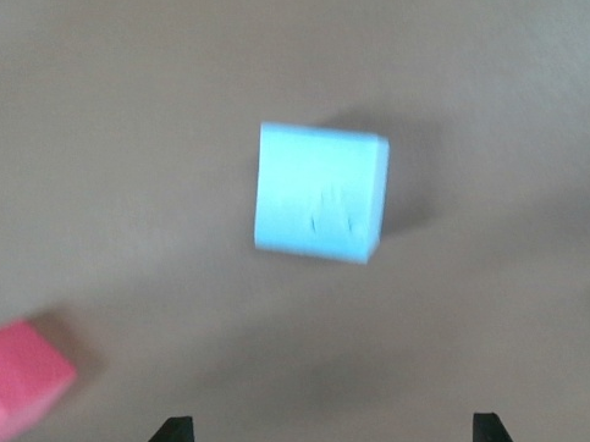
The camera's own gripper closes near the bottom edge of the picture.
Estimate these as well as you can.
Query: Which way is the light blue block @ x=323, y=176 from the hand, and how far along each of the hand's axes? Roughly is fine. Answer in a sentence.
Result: Shift 9 mm left, 88 mm up and 78 mm forward.
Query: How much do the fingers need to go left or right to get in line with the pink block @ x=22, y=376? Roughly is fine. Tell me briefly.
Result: 219 mm left to line up with the pink block @ x=22, y=376.
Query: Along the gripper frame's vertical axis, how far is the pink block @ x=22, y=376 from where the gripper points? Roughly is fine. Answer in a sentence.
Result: For the arm to point straight at the pink block @ x=22, y=376, its up/down shift in the gripper's own frame is 43 mm down.
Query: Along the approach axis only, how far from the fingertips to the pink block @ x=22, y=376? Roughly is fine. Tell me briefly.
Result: Approximately 150 mm.
